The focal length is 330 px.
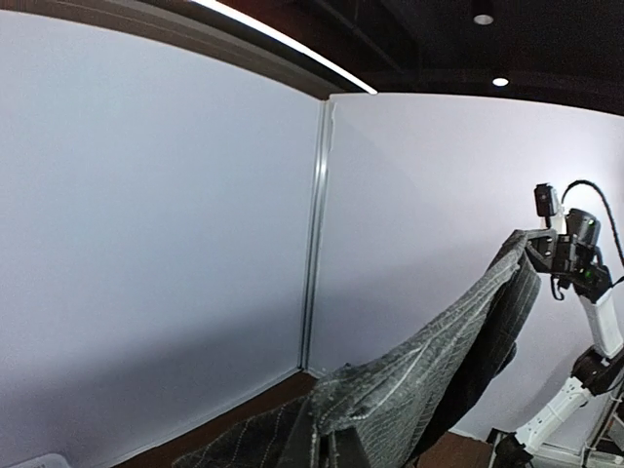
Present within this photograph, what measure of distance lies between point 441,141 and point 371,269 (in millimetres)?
437

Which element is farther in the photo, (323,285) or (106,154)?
(323,285)

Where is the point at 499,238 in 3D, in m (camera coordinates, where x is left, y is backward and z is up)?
(-0.470, -0.771, 0.015)

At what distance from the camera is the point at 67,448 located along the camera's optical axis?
0.475 metres

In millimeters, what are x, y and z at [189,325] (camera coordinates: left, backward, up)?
(322, -751, -200)

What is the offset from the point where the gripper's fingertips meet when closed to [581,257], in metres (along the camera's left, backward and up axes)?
(-0.466, -0.365, 0.028)

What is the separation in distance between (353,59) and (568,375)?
3.877 meters

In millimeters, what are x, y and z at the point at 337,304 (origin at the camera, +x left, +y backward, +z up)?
(-60, -1099, -205)

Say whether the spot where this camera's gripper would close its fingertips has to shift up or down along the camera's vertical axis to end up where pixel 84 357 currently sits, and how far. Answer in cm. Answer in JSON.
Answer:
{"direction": "down", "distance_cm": 17.9}

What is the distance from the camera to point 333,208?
1.077m

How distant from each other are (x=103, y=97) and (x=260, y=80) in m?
0.437

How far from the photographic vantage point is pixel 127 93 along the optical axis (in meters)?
0.529

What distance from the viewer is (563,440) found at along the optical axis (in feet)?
2.146

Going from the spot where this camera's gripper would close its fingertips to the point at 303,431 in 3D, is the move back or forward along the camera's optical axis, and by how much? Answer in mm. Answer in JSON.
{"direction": "back", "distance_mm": 20}

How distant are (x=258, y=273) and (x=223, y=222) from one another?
7.87 inches

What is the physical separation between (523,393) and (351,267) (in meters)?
0.664

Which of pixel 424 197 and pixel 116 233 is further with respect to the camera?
pixel 424 197

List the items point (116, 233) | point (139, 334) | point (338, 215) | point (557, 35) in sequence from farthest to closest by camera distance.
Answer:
point (557, 35), point (338, 215), point (139, 334), point (116, 233)

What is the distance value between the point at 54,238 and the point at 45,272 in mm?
66

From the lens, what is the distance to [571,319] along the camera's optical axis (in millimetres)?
658

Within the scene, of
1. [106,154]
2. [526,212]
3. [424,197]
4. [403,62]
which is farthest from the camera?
[403,62]

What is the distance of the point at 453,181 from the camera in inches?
32.85

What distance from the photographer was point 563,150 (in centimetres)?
64.9

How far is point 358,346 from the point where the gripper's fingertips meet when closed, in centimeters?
101.7

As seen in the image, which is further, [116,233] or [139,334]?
[139,334]

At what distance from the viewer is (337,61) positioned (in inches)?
131.88

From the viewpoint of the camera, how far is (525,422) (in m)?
0.733
